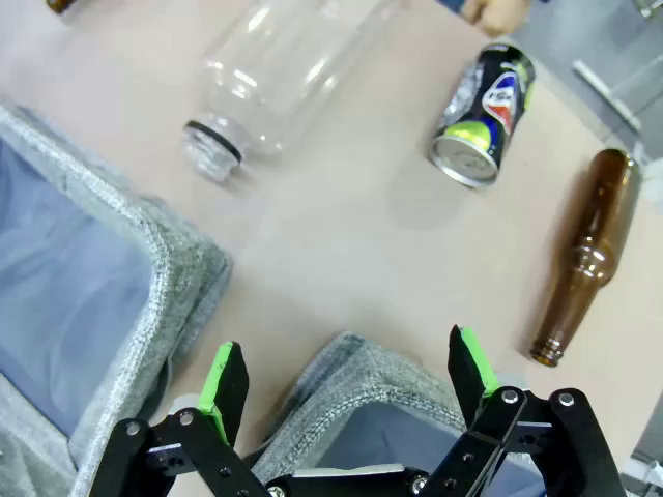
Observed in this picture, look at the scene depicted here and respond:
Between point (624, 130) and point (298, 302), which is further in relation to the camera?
point (624, 130)

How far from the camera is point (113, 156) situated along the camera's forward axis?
0.243 meters

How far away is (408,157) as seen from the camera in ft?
0.882

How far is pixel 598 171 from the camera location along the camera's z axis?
26.0 centimetres

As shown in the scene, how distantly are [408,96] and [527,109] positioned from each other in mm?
116

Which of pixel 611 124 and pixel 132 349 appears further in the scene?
pixel 611 124

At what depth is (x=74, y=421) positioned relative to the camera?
0.706 ft

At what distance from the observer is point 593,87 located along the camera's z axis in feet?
4.032

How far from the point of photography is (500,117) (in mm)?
228

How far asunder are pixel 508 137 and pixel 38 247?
0.350 meters

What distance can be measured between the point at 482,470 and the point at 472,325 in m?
0.206

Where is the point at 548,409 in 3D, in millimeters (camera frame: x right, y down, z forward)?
(61, 43, 88)

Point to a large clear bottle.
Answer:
(275,72)

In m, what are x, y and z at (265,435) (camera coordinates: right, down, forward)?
(-0.045, 0.123, 0.238)

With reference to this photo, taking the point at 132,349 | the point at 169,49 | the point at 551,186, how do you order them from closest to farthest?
the point at 132,349 < the point at 169,49 < the point at 551,186

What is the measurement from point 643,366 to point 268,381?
373mm

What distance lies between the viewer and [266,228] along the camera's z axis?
25.2cm

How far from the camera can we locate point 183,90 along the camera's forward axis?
0.253 meters

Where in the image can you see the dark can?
(484, 115)
